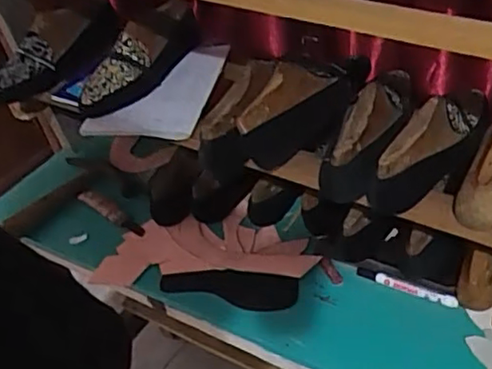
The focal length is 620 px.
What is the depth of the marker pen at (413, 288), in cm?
87.0
